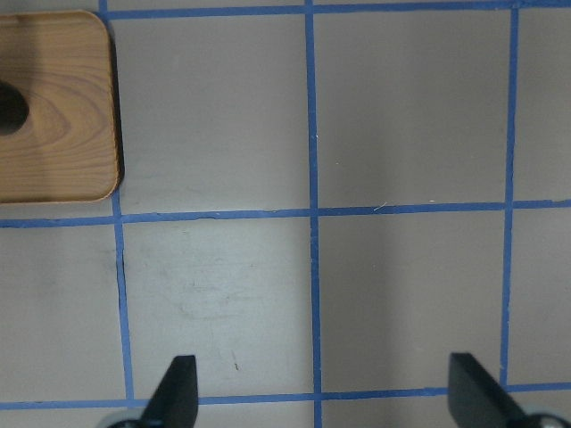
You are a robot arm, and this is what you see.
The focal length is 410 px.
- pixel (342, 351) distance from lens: 52.8 cm
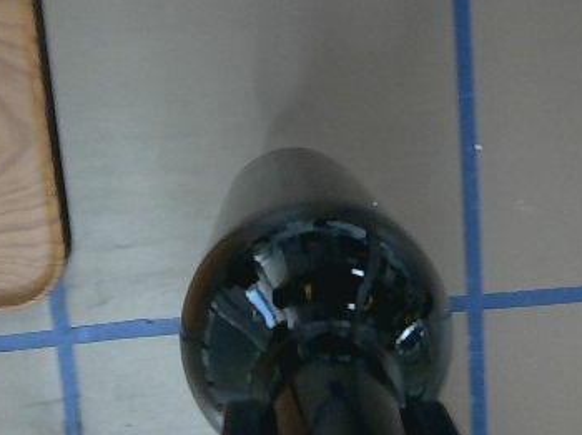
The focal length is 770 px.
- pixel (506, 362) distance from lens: 47.0 cm
